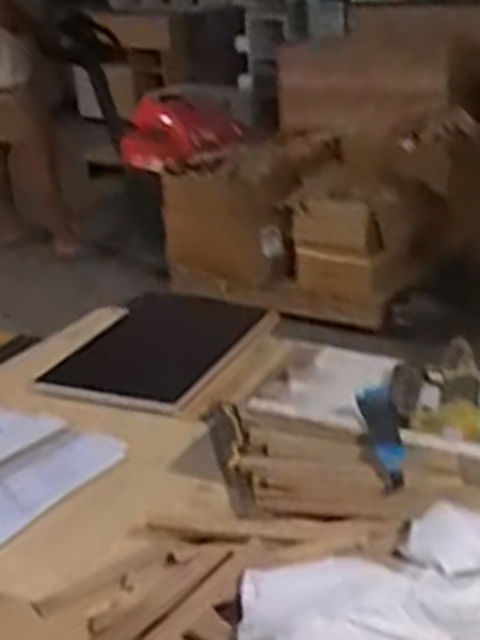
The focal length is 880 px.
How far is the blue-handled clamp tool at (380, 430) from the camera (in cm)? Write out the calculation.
Edges: (370, 386), (399, 488)
Physical span parallel to the image plane ≈ 12.2 cm
Span in pixels = √((399 − 370)² + (488 − 386)²) = 106 px
Distance = focal length × physical span ÷ span in pixels = 880 × 12.2 ÷ 106 = 101.3 cm
